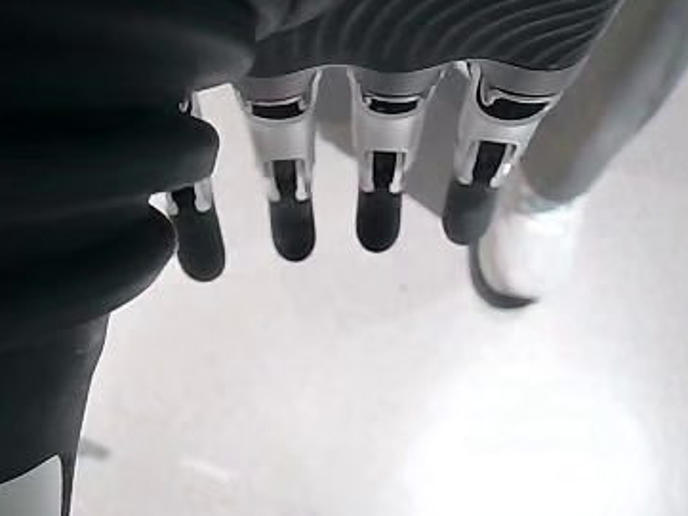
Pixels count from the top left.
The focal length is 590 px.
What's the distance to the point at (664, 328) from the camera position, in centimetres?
approx. 66.3 cm
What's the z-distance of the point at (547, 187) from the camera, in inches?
approx. 23.8 in
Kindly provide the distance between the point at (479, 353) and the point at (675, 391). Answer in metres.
approx. 0.217 m
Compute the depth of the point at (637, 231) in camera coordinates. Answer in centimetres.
approx. 70.7 cm
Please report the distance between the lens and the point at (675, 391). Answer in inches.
approx. 25.1 in
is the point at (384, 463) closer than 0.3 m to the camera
no
